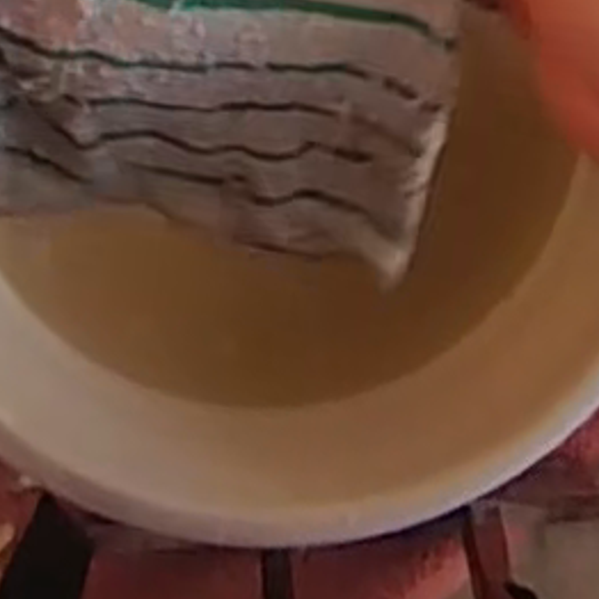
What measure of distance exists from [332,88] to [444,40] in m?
0.036

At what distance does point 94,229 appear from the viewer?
2.441 feet

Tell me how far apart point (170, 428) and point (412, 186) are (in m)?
0.326

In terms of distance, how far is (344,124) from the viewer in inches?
16.78

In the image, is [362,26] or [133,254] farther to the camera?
[133,254]

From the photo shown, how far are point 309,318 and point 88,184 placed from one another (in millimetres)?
308

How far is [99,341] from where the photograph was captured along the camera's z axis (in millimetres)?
742

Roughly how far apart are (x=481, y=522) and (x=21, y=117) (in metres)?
0.437

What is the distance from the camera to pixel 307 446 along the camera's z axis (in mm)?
756

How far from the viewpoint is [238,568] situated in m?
0.825

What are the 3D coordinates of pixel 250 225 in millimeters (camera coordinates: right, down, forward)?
(-16, -24, 468)

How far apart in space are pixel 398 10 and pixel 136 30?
6.9cm

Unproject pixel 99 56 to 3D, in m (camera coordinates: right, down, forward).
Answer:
(-0.053, -0.065, 0.380)

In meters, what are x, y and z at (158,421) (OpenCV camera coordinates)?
(-0.072, 0.062, 0.743)

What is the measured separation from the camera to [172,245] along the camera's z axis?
742mm

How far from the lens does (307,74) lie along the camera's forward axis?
1.301ft

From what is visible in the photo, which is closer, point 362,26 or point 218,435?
point 362,26

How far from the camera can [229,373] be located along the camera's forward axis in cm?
74.8

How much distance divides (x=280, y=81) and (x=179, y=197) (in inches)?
3.10

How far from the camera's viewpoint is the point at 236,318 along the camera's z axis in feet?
2.444
